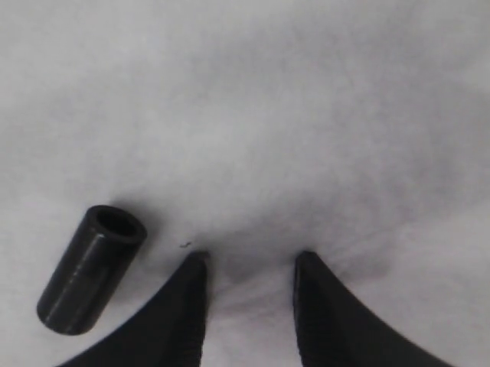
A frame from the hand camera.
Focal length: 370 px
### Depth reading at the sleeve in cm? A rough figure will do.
Approximately 10 cm.

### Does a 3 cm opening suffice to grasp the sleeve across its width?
Yes.

